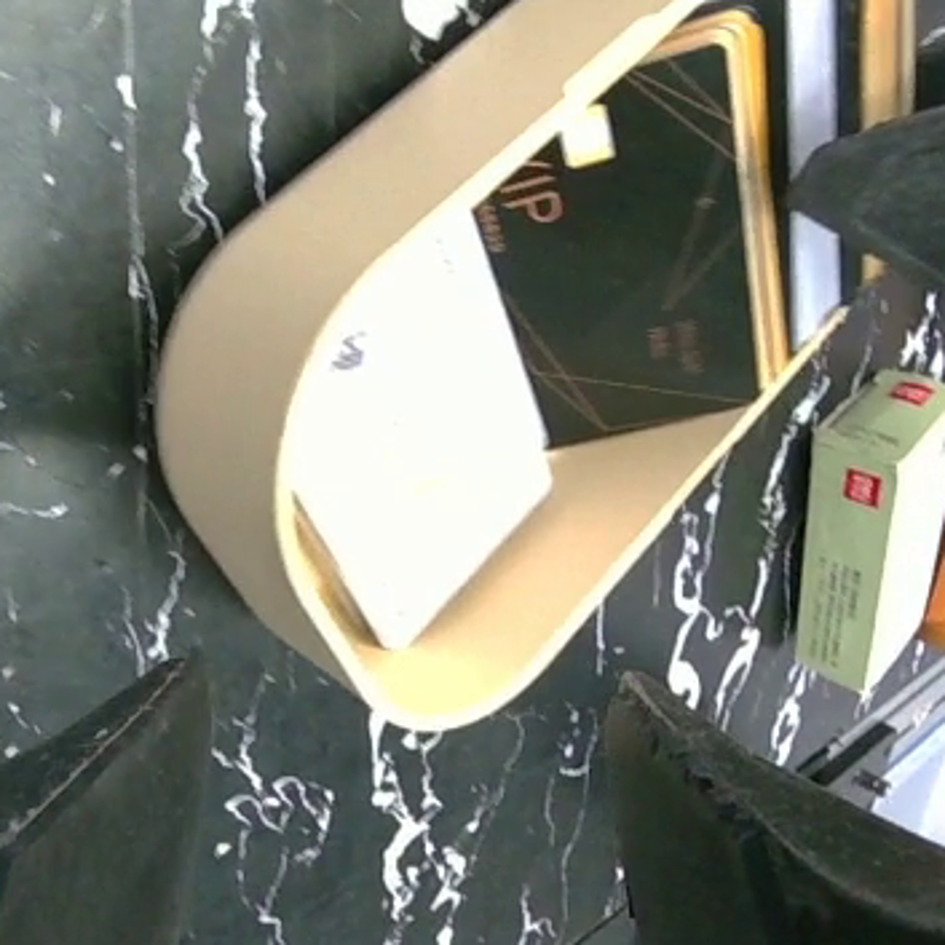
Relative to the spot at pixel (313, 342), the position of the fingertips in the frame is lower.
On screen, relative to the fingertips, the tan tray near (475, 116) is higher.
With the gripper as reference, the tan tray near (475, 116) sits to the right.
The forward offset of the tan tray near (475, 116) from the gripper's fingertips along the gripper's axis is 3.1 inches.
